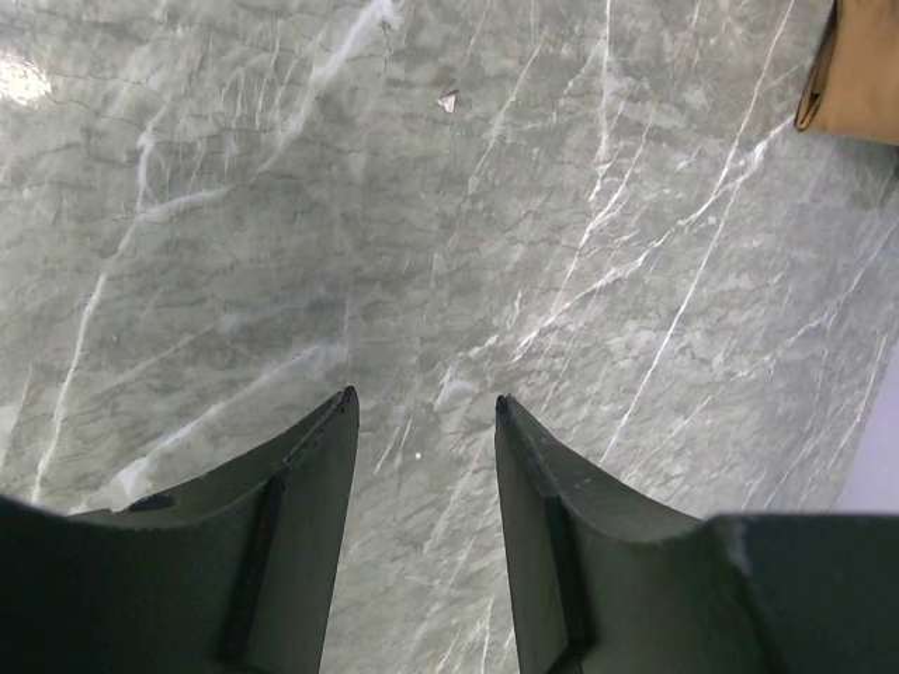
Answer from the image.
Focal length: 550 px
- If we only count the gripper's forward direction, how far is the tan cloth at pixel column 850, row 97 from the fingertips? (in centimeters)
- 25.5cm
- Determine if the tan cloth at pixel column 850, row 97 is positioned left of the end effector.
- no
